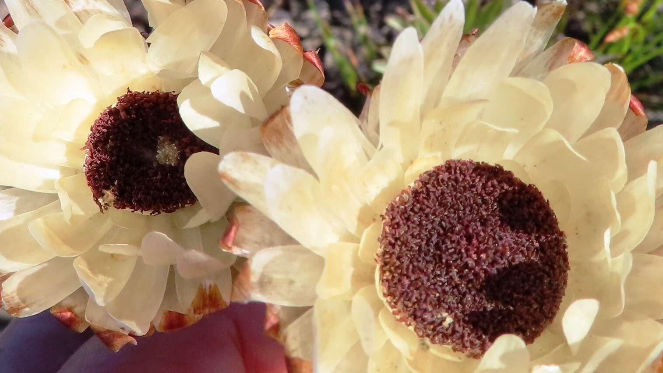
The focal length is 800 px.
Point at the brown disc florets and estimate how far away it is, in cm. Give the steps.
Position in the image: (473, 257)
Edges: (396, 198), (551, 318)
Apparent span = sqrt((551 - 396)^2 + (318 - 198)^2) = 196 px
Physical span: about 2.1 cm
Depth = focal length * physical span / apparent span = 800 * 2.1 / 196 = 8.6 cm
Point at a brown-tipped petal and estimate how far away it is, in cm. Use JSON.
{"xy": [251, 232], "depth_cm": 7.7}
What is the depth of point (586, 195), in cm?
8.5
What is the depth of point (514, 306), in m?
0.085
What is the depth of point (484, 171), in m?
0.087
